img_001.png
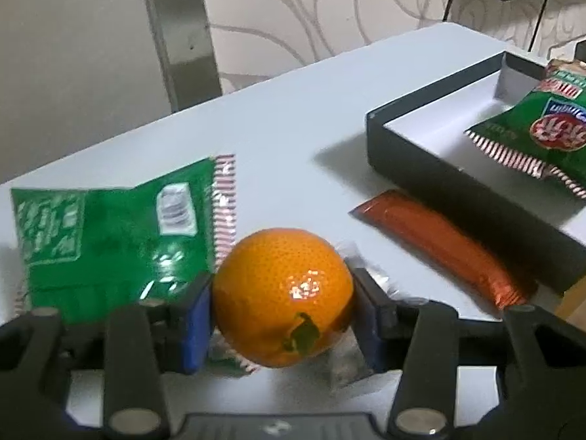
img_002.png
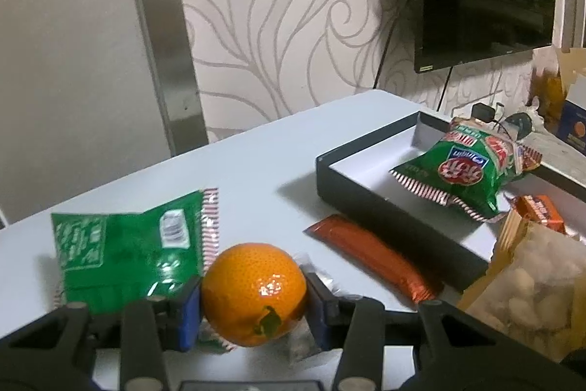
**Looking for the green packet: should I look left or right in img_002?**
left

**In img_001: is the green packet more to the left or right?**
left

